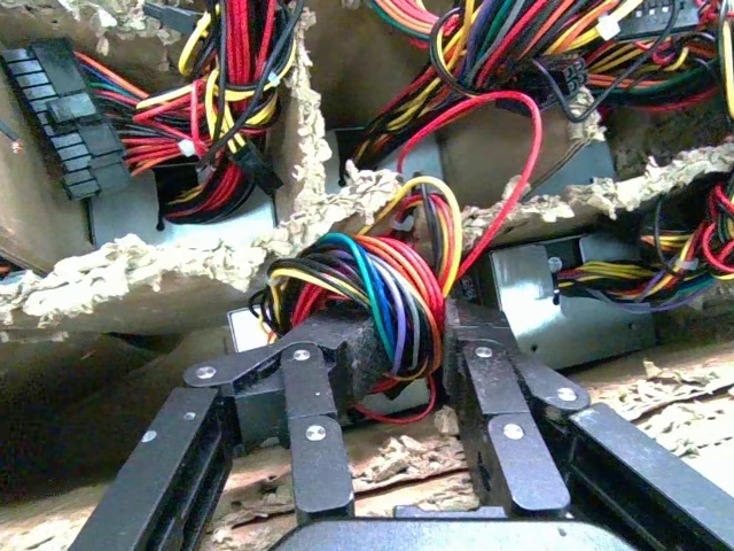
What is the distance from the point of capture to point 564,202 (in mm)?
164

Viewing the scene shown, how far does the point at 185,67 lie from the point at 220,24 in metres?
0.020

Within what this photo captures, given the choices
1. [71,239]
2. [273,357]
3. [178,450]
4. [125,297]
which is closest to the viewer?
[178,450]

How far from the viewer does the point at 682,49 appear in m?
0.172

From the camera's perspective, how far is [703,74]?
171mm

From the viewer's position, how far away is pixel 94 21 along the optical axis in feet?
0.546

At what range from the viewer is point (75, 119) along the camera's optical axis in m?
0.169

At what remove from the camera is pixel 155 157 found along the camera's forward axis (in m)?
0.190

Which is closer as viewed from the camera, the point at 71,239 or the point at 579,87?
the point at 579,87

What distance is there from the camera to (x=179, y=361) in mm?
353

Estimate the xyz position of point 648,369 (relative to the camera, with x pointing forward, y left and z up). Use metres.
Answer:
(0.151, -0.088, -0.029)

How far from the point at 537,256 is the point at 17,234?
0.677 feet

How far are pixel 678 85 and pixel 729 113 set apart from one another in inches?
1.36

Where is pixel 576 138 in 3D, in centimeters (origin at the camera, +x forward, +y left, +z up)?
(15.7, -6.7, 4.4)

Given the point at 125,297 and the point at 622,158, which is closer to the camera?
the point at 125,297

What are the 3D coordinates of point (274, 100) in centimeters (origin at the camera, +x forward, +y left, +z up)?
(16.9, 3.1, 5.8)

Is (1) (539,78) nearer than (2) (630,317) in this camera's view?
Yes

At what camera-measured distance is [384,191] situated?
149 mm

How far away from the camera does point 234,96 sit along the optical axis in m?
0.155

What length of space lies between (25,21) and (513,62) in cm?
15.1

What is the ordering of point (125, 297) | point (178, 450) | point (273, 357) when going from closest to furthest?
point (178, 450) → point (273, 357) → point (125, 297)

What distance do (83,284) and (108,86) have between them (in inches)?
3.18

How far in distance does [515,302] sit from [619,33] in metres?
0.125
